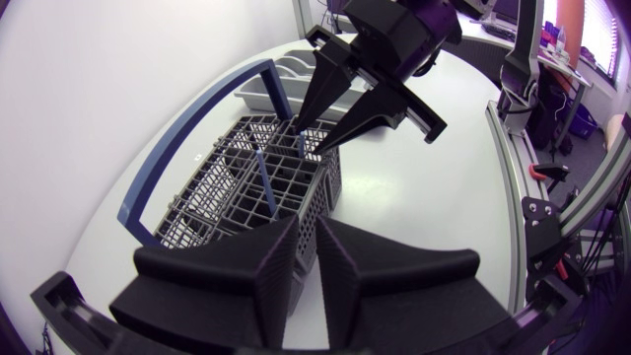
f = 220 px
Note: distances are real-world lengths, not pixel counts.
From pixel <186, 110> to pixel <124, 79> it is 54.8 cm.
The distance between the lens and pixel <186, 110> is 15.0 cm.
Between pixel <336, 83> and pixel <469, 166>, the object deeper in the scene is pixel <469, 166>.
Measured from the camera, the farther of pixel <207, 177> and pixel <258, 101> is pixel <258, 101>.
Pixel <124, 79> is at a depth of 44.4 cm.
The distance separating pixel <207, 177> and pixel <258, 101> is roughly 30.4 cm.
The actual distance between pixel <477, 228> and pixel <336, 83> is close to 28.5 cm.
